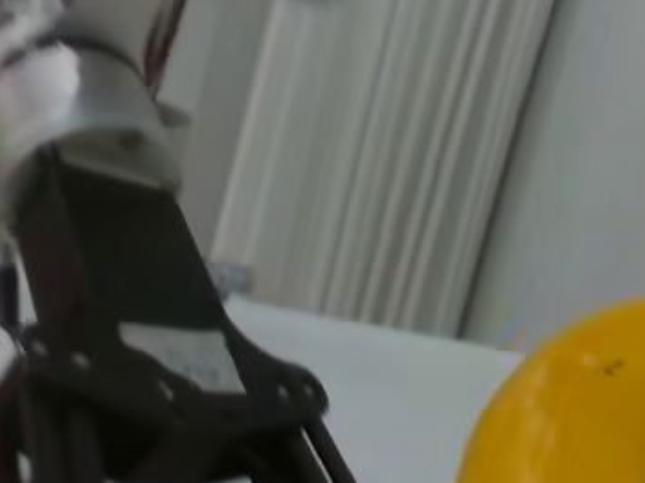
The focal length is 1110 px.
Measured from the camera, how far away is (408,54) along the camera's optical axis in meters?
1.66

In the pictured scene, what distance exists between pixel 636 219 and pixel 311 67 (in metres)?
0.54

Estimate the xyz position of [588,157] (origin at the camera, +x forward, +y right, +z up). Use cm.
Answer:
(151.3, 36.1, 11.5)

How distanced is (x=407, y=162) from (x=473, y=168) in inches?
4.33

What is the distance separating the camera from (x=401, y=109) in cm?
169.5

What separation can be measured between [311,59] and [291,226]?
256 millimetres

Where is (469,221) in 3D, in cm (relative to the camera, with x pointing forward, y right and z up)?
(179.1, 23.6, 3.3)

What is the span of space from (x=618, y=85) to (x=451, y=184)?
1.220 ft

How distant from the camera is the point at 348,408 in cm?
56.3

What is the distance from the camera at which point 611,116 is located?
146.7cm

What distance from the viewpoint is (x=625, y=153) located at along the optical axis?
4.603ft

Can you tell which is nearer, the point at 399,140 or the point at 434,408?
the point at 434,408

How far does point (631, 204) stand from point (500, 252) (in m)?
0.44

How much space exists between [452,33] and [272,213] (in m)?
0.38

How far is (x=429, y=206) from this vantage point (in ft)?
5.79

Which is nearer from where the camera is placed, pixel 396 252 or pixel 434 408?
pixel 434 408

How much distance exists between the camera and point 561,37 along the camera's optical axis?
168.9cm

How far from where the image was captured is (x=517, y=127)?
1790 mm

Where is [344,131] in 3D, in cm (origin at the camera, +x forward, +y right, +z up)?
(167.9, 3.4, 16.7)

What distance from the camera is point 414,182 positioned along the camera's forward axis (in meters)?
1.75
